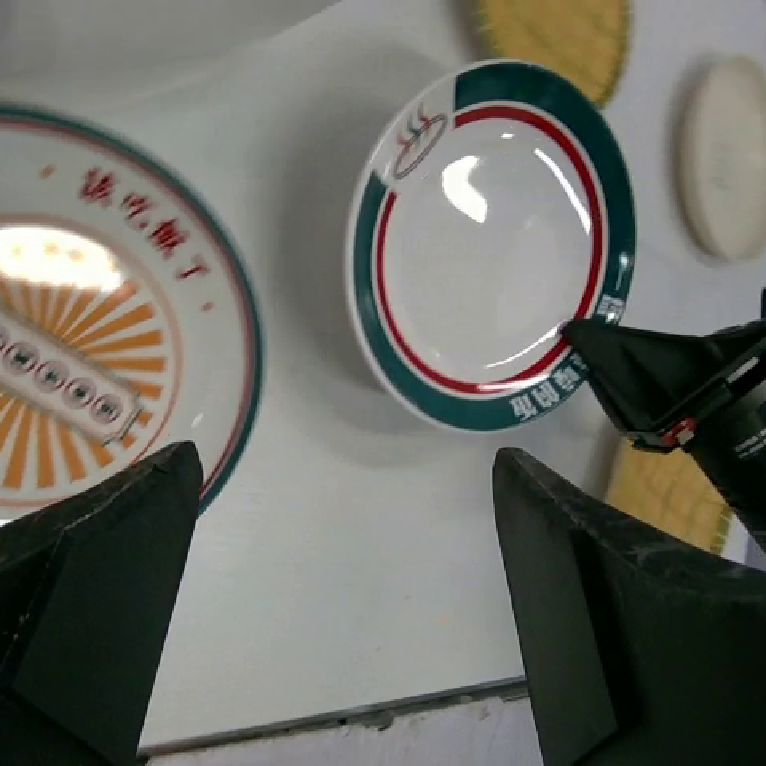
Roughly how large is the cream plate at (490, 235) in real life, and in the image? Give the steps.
True size ≈ 18.8 cm
Edges: (490, 63), (490, 430)
Apparent size = 430 - 63 = 367 px
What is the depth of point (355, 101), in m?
0.361
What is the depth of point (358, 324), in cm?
29.8
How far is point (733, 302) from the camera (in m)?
0.669
